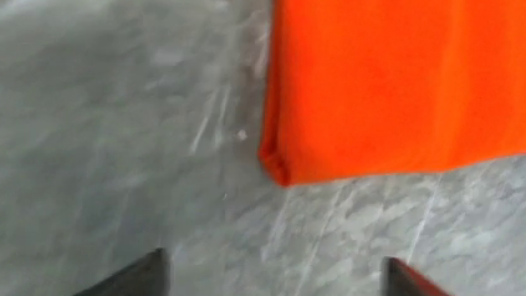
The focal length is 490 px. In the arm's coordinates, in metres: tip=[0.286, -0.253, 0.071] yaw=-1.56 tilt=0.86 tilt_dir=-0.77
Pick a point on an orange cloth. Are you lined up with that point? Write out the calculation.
Orange cloth: at (432, 25)
Where the gripper would land, going straight down: (185, 216)
Error right in the picture ≈ 0.113 m
Error up in the picture ≈ 0.074 m
Picture right, in the arm's axes = (cos(yaw), sin(yaw)) = (cos(-1.56), sin(-1.56)) = (0.011, -1.000)
Picture up, in the arm's axes = (-sin(yaw), cos(yaw)) = (1.000, 0.011)
Move = error right × picture right + error up × picture up = 0.113 × (0.011, -1.000) + 0.074 × (1.000, 0.011) = (0.075, -0.112) m
Goal = tip + move = (0.286, -0.253) + (0.075, -0.112) = (0.361, -0.365) m
Distance to move = √(0.075² + (-0.112)²) = 0.135 m
Lined up (within 0.02 m)? 0.135 ≥ 0.02, so no
